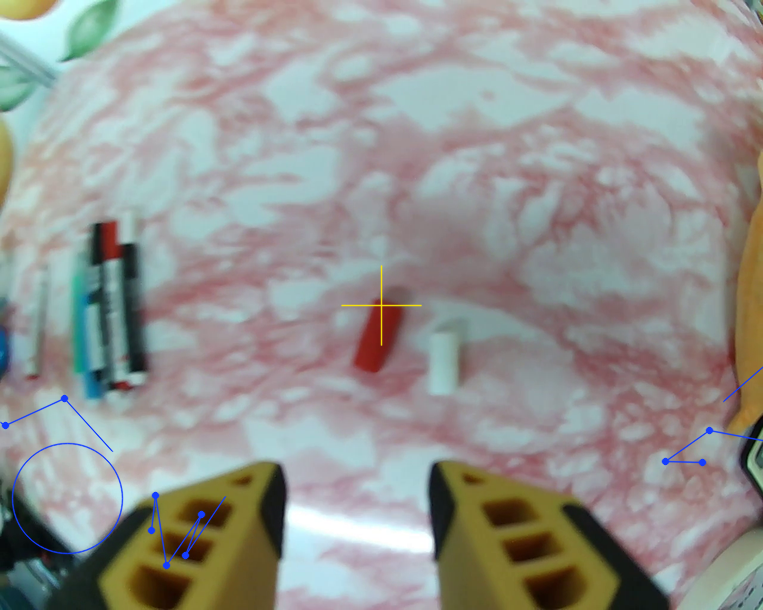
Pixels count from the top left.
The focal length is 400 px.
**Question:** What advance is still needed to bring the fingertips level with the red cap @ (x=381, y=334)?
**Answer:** Close to 4.5 inches.

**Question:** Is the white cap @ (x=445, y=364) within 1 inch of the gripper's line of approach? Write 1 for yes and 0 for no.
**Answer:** 0

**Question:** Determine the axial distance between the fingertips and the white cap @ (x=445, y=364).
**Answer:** Around 3.8 inches forward.

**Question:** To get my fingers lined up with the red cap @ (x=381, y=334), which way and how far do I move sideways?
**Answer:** Approximately 0.4 inches right.

